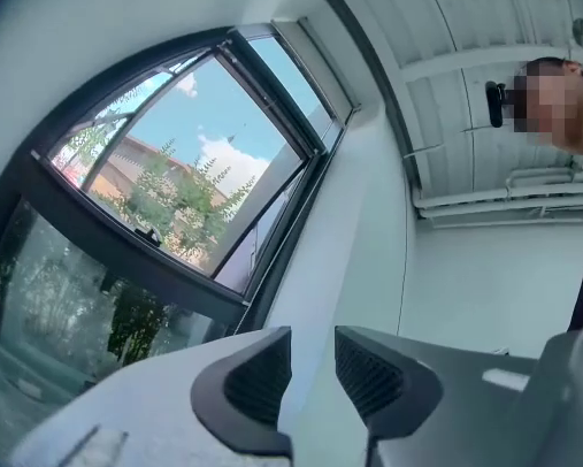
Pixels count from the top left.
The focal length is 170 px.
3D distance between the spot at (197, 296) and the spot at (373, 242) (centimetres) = 57
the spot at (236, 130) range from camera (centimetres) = 49
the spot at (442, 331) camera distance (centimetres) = 109
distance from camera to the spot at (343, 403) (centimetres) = 36
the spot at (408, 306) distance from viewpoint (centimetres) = 116
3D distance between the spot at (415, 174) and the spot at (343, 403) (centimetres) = 200
